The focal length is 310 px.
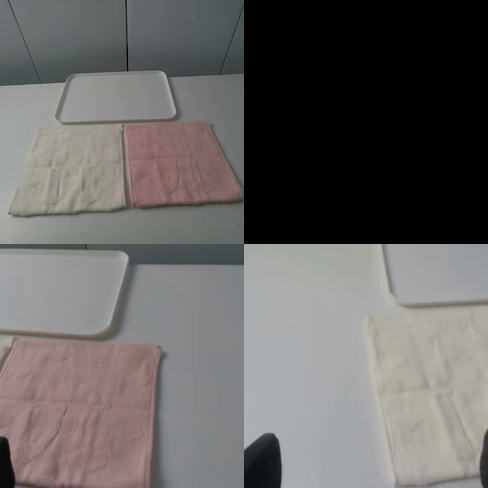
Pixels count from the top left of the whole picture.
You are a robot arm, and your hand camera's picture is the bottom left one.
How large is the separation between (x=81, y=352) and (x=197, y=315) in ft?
0.654

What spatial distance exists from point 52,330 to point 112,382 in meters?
0.154

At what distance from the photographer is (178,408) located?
408mm

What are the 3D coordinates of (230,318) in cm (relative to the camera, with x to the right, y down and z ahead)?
(17.4, -7.6, 50.3)

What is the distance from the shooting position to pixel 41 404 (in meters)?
0.422

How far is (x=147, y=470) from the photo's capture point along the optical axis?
34.7 cm

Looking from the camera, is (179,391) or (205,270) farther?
(205,270)

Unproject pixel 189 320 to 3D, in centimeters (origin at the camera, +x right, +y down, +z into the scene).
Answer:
(11.0, -7.4, 50.5)

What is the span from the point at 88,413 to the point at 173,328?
0.197 meters

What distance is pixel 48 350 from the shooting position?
48.5cm

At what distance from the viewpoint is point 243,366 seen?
1.454 ft

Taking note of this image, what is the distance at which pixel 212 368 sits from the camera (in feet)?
1.456

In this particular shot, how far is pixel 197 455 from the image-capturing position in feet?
1.210

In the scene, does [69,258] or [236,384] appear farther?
[69,258]

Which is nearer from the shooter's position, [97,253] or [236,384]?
[236,384]

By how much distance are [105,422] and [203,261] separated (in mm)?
484

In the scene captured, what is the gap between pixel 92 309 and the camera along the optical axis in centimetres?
54.4

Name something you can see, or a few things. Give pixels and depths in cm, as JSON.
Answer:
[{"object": "tray", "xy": [43, 292], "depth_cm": 57.6}, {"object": "pink towel", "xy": [79, 408], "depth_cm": 41.4}]
